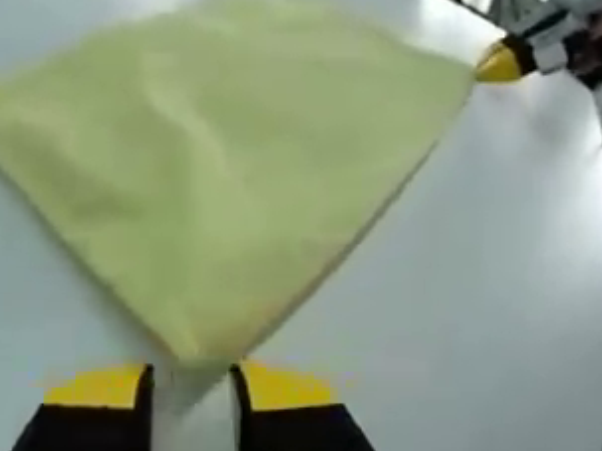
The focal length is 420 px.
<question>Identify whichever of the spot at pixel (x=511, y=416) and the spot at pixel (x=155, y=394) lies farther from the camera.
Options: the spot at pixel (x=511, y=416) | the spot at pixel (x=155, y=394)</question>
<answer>the spot at pixel (x=511, y=416)</answer>
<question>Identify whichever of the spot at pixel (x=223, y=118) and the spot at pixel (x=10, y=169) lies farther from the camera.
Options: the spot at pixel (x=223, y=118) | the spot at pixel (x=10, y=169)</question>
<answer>the spot at pixel (x=223, y=118)</answer>
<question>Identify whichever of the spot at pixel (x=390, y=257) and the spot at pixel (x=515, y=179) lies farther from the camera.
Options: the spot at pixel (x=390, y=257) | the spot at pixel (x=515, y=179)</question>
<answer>the spot at pixel (x=515, y=179)</answer>
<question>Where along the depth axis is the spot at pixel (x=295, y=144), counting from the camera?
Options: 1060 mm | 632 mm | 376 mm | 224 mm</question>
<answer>224 mm</answer>
